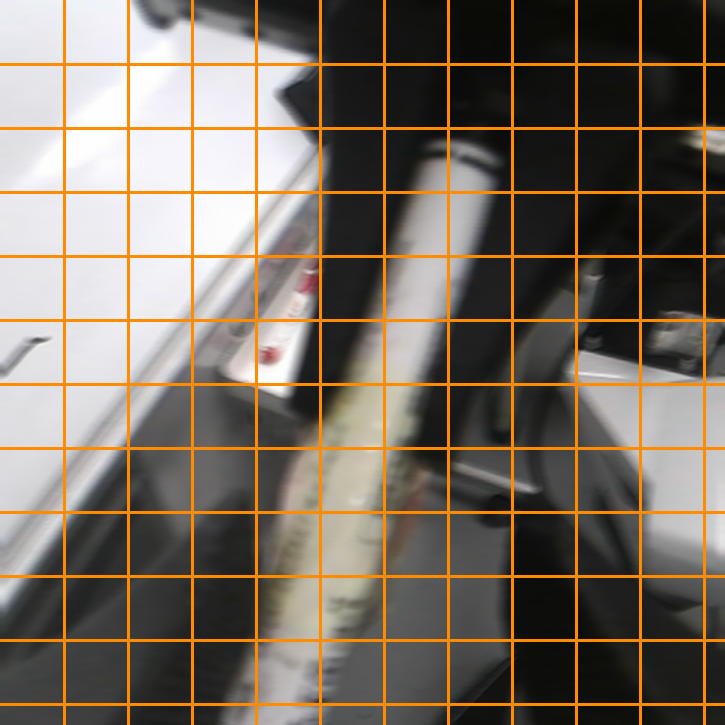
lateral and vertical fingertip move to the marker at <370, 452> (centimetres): left 0.2, up 1.8
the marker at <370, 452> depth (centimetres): 10.7
